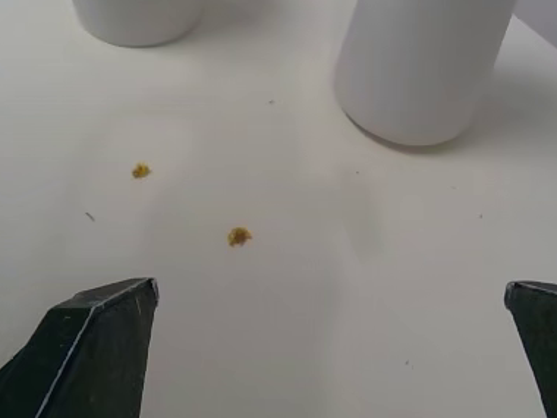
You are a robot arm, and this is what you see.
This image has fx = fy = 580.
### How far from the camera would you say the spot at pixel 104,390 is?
2.9 in

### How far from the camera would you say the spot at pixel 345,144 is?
12.4 in

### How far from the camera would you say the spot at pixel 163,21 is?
13.0 in

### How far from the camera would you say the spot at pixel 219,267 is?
10.2 in

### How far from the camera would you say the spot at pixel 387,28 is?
10.8 in

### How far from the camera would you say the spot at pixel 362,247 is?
10.8 in

